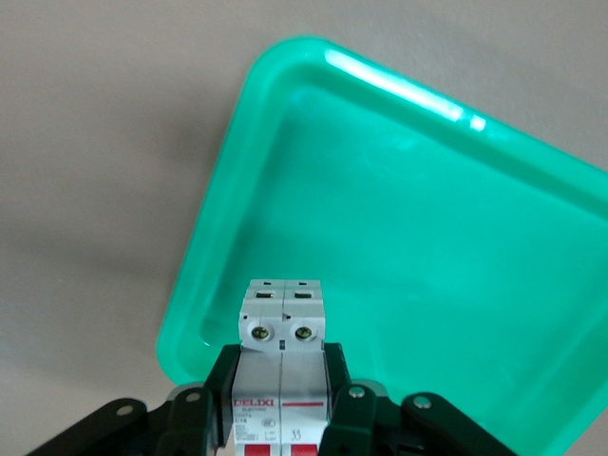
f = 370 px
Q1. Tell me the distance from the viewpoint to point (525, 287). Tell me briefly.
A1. It's roughly 10.7 inches from the lens.

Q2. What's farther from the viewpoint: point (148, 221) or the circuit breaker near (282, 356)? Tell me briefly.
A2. That would be point (148, 221).

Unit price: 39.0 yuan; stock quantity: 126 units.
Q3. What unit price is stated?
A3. The stated unit price is 39.0 yuan.

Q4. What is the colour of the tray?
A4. The tray is green.

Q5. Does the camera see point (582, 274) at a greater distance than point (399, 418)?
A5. Yep.

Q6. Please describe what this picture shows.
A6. The picture shows a black gripper holding a white and grey electrical device with red parts, labelled DELIXI, over an empty tray with rounded corners.

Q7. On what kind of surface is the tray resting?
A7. The tray is resting on a plain, greyish-beige surface.

